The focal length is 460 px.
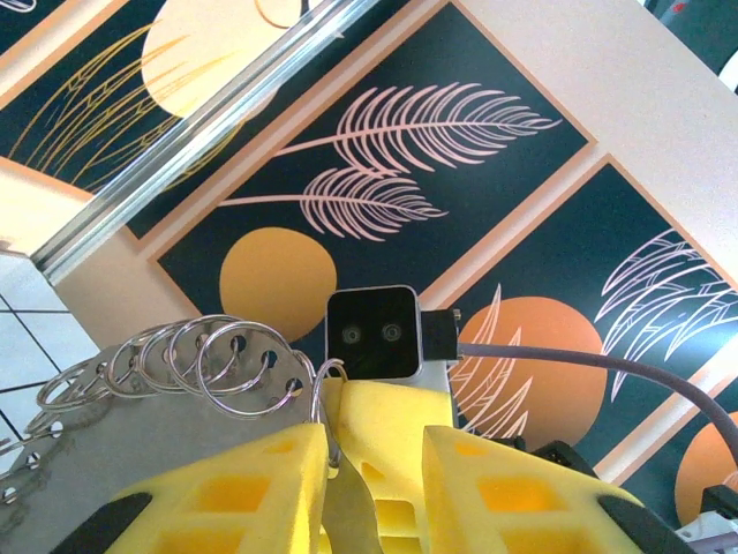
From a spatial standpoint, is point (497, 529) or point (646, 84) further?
point (646, 84)

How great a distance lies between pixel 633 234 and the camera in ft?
2.193

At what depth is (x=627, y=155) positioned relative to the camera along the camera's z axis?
677 millimetres

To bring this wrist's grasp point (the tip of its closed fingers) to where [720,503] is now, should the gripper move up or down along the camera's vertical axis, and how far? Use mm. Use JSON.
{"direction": "down", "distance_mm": 126}

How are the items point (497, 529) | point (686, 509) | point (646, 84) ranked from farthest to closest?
point (646, 84) > point (686, 509) > point (497, 529)

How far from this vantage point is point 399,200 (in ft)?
2.260

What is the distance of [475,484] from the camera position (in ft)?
0.224

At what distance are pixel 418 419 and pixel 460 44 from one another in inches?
28.41

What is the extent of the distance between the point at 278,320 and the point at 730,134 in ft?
2.388

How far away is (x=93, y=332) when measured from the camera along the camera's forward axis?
69.3 cm

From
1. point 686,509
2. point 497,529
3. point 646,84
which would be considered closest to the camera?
point 497,529

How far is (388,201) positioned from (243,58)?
11.60 inches

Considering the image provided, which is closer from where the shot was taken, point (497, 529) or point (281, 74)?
point (497, 529)

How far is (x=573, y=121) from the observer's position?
684 millimetres

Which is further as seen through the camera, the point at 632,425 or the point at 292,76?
the point at 292,76

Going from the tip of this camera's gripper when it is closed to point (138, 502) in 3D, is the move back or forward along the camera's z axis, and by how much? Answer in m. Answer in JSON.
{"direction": "back", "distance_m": 0.032}

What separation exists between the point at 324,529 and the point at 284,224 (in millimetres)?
615

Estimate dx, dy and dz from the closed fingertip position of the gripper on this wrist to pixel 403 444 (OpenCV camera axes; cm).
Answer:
(0.7, 0.4, 1.3)

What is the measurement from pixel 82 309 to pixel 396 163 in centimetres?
53.1

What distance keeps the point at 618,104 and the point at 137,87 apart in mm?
676

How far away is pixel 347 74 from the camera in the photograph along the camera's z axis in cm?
70.6

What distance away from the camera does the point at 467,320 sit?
2.204 feet

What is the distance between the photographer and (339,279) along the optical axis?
0.685 metres

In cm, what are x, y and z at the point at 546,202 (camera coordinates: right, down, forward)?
(26.7, -11.5, 67.8)

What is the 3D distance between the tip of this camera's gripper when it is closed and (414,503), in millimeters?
22

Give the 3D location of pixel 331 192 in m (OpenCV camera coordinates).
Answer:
(-0.054, -0.133, 0.695)

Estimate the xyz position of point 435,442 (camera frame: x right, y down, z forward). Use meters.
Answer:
(0.012, 0.029, 0.081)
